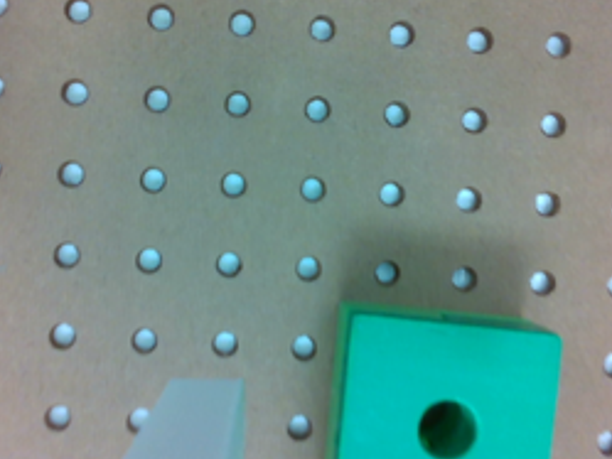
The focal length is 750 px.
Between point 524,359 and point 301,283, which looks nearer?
point 524,359

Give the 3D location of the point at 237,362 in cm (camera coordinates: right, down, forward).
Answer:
(-2.2, 4.2, 24.0)

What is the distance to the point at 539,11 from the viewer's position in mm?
242

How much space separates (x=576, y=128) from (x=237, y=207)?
112 mm

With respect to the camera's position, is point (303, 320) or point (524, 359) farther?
point (303, 320)

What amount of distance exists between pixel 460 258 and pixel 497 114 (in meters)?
0.048

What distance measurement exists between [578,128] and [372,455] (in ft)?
0.400

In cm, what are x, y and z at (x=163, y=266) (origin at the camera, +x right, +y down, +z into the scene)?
(-4.5, 1.2, 23.7)

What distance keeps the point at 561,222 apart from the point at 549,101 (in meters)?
0.039

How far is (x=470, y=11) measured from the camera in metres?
0.241

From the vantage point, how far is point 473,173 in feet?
0.797

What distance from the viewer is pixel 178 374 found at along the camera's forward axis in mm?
239

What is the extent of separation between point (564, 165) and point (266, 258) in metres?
0.100

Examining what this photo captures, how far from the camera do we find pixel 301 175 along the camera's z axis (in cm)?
23.9

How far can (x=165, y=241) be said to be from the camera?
0.236 meters

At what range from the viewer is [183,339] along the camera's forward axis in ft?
0.782

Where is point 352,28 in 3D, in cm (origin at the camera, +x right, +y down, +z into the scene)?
(1.5, -6.4, 23.8)

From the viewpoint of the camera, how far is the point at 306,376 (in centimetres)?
24.2

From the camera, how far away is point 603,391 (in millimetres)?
250

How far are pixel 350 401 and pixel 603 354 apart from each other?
0.092 m
